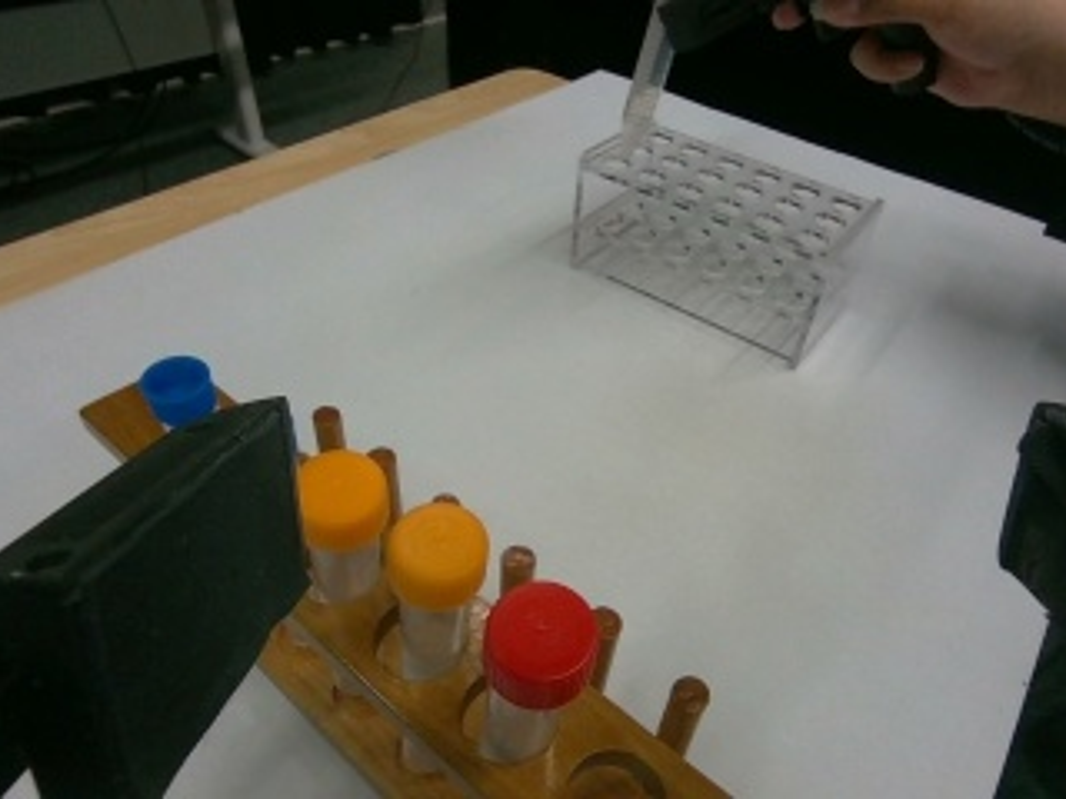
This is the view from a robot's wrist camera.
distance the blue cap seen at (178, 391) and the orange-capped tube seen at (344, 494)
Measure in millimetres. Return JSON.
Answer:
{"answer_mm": 62}
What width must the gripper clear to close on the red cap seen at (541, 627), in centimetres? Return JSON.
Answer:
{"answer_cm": 2.0}
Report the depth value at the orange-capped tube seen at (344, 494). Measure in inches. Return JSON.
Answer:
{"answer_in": 6.2}
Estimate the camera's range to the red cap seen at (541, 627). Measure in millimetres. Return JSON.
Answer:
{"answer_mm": 131}
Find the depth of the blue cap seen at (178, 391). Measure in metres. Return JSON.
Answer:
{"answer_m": 0.184}
